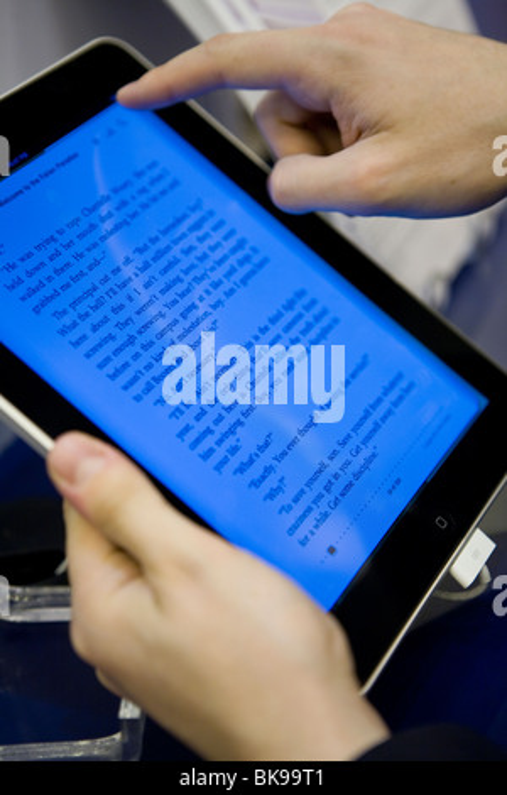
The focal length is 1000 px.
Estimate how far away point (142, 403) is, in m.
0.35
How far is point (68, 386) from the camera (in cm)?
34.1
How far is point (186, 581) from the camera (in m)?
0.30
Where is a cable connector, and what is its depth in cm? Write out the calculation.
Position in the image: (472, 559)
Edge pixels: (458, 584), (485, 535)
Size in pixels = √((485 − 458)² + (584 − 535)²) = 56 px
True size ≈ 2.3 cm
Distance = focal length × true size ÷ size in pixels = 1000 × 2.3 ÷ 56 = 41.1 cm
